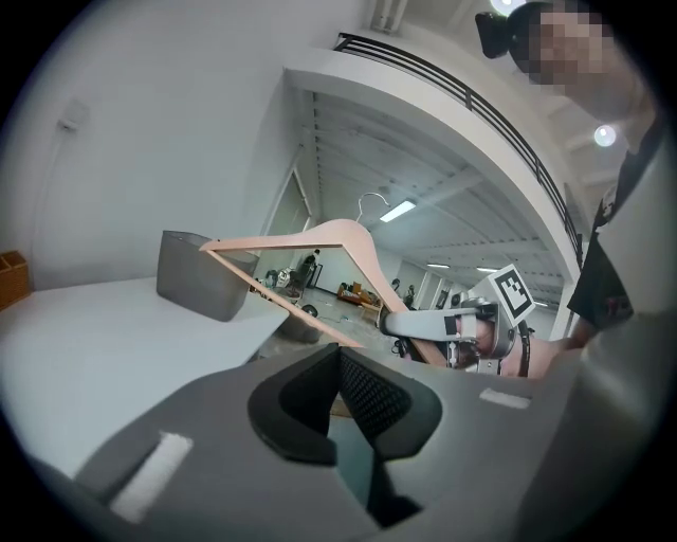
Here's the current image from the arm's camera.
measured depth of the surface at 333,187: 3.5 m
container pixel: 202,273
